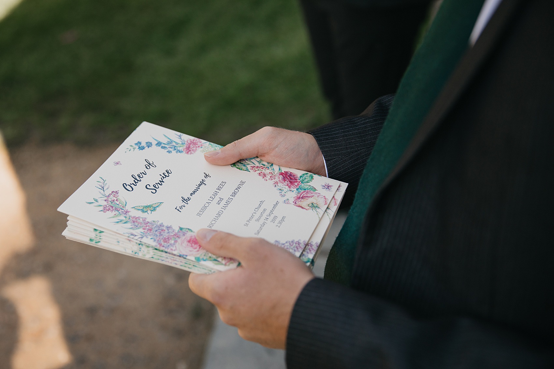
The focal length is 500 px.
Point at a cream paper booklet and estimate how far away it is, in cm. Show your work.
Location: (197, 199)
Edges: (64, 202), (337, 208)
Apparent size = sqrt((337 - 64)^2 + (208 - 202)^2) = 273 px
Physical size: about 24.0 cm
Depth = focal length * physical size / apparent size = 500 * 24.0 / 273 = 44.0 cm
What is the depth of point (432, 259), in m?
0.357
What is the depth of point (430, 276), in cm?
35.9
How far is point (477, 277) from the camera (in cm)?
33.9
